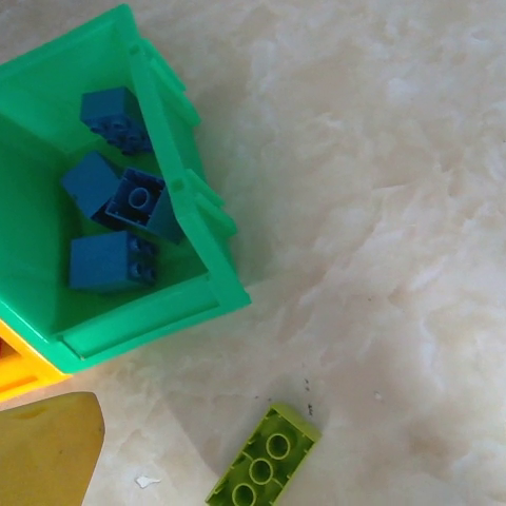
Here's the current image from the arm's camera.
Taken left-right from the claw, the small blue lego at (110, 263) is located 0.12 meters to the left.
To line up with the larger blue lego at (91, 183), the gripper must shift left.
To be level with the larger blue lego at (91, 183), the gripper must still advance 0.19 meters.
Looking down the gripper's axis, the fingertips are behind the small blue lego at (110, 263) by 0.15 meters.
